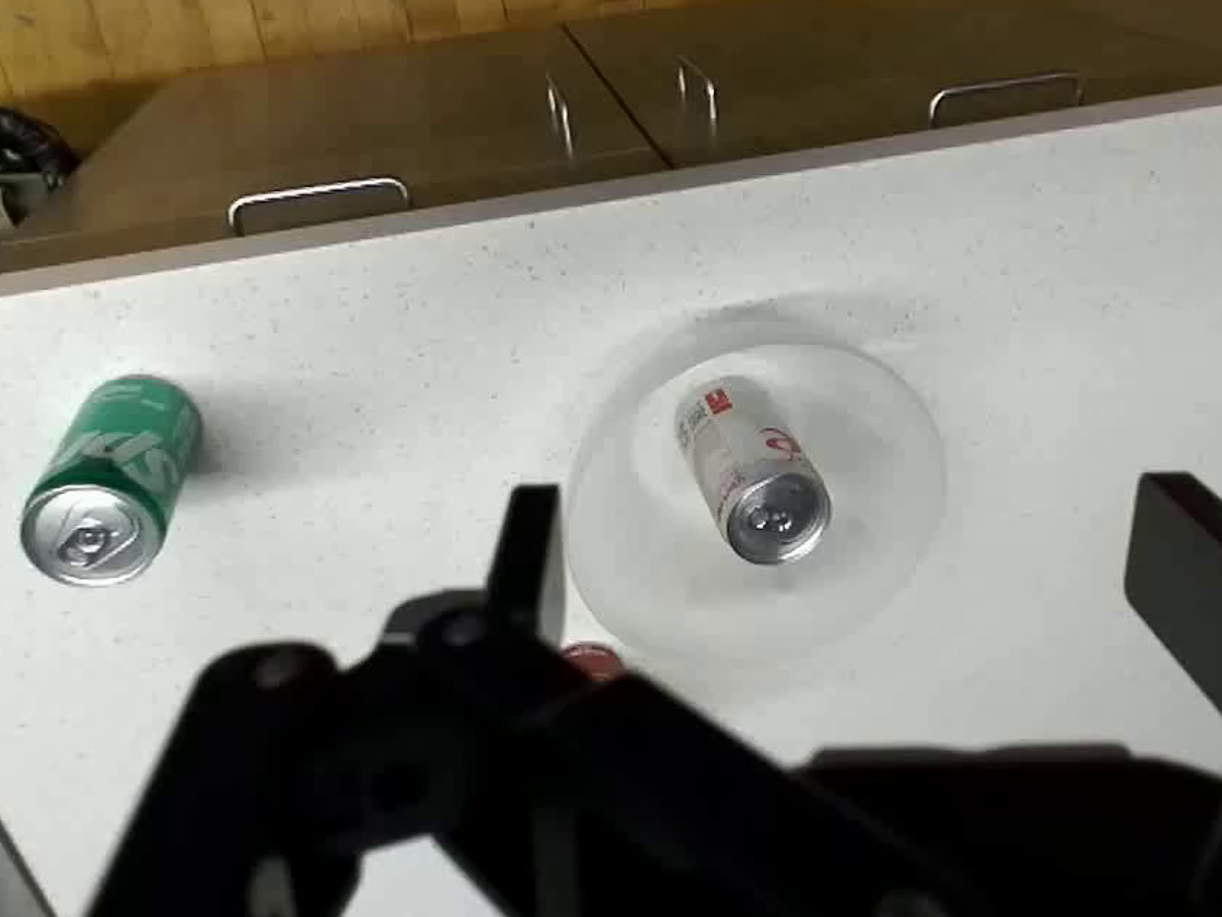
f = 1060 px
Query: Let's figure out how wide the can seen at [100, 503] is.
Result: 0.057 meters
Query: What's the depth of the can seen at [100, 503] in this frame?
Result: 0.448 meters
